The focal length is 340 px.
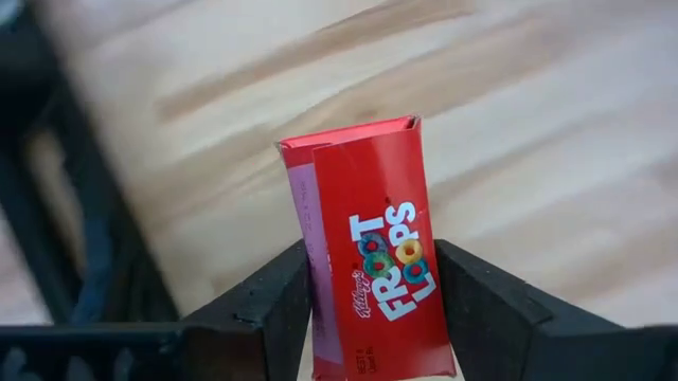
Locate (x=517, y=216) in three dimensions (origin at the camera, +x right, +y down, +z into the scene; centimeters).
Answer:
(12.8, 1.7, 25.0)

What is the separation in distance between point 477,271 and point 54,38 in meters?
0.31

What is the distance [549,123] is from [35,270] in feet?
1.28

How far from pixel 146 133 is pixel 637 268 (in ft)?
1.23

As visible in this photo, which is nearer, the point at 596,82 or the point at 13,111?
the point at 13,111

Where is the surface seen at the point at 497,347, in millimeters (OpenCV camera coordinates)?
(31, 31, 69)

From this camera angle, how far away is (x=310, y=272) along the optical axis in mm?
95

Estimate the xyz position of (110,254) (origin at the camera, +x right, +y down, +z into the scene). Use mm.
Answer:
(-147, 39, 217)

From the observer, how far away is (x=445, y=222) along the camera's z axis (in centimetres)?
25.0

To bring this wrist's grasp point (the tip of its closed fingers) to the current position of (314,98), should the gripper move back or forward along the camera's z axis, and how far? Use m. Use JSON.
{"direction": "forward", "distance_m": 0.134}

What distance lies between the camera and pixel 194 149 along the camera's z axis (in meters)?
0.25

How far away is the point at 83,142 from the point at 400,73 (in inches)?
8.70

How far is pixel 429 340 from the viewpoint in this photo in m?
0.09

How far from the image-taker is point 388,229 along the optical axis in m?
0.09

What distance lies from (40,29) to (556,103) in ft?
1.19

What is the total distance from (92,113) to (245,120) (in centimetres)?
11.0

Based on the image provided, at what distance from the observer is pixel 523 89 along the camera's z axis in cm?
24.3

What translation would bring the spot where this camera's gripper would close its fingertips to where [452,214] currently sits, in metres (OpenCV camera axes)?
(0.071, -0.004, 0.140)

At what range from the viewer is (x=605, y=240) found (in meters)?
0.25

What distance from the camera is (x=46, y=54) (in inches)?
8.62

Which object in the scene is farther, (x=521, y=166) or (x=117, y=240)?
(x=521, y=166)

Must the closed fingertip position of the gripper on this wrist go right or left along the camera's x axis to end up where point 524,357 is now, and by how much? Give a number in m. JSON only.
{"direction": "right", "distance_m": 0.023}

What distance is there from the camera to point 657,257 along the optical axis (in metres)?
0.25

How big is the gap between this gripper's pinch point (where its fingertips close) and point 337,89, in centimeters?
16.3
